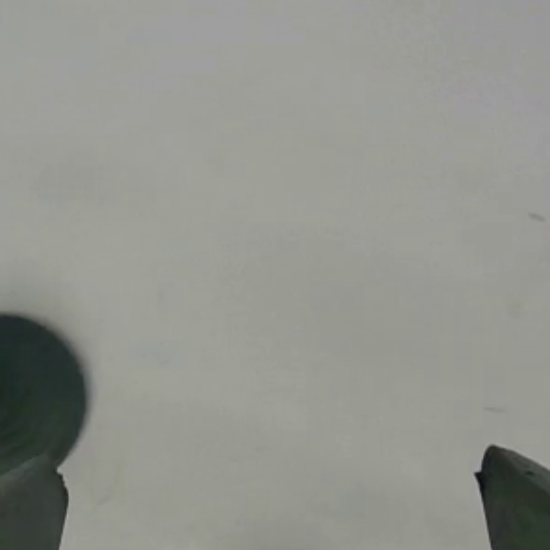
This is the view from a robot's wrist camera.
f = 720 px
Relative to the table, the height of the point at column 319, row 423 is 0.0cm.
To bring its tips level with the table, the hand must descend 28.1cm.
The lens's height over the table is 43.0cm.
